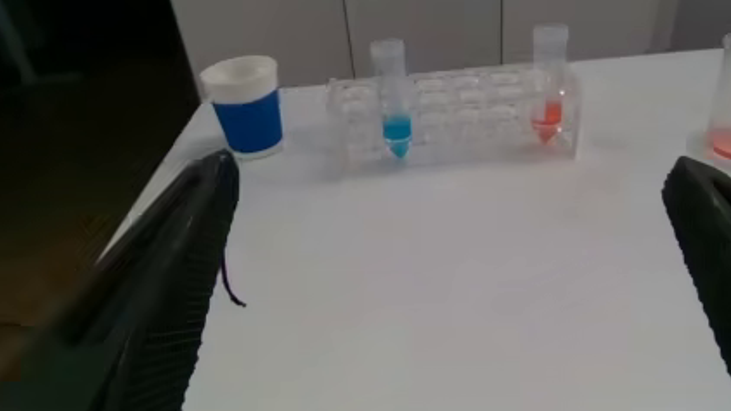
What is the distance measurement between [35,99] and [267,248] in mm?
2963

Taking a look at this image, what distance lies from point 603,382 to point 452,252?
15.1 centimetres

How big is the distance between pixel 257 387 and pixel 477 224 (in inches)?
8.59

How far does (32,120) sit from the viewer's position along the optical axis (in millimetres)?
2709

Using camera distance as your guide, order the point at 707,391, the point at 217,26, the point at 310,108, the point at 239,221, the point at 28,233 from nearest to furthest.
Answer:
the point at 707,391 < the point at 239,221 < the point at 310,108 < the point at 217,26 < the point at 28,233

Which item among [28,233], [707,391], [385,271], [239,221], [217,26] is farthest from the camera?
[28,233]

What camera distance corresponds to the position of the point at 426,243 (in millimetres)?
454

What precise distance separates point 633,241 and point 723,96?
0.18 m

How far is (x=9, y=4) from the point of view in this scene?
3121 millimetres

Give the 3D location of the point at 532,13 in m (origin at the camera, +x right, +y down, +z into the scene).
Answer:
(0.408, -0.468, 1.327)

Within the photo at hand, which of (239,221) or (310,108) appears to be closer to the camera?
(239,221)

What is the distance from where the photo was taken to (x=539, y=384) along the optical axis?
13.13 inches

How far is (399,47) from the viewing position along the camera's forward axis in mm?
503

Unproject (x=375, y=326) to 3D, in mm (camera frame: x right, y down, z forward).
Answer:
(7, 83, 388)

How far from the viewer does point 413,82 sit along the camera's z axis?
1.806ft

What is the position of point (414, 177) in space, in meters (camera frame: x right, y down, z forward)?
(0.048, -0.027, 0.537)

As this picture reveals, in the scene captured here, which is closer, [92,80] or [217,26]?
[217,26]

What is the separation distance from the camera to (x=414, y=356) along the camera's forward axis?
36.4 cm

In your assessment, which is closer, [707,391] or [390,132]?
[707,391]

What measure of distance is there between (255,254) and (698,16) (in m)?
1.32

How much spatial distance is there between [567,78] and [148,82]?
9.204 ft

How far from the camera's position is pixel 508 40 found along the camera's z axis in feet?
4.62

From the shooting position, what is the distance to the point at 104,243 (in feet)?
6.01
